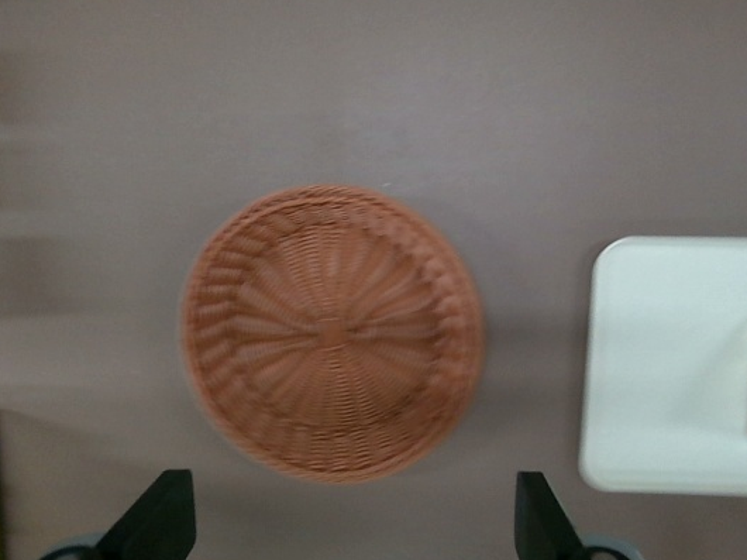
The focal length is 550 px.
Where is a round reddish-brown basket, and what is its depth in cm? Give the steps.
Pixel: (329, 330)
Edges: (181, 334), (484, 334)
Size in the image = 484 - 181 = 303 px
Actual size ~ 29.2 cm
Distance from the camera = focal length * actual size / size in the image = 550 * 29.2 / 303 = 53.0 cm
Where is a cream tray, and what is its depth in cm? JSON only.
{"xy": [649, 422], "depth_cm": 56.7}
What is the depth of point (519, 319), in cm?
56.2
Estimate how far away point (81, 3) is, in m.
0.543
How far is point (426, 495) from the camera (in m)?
0.598
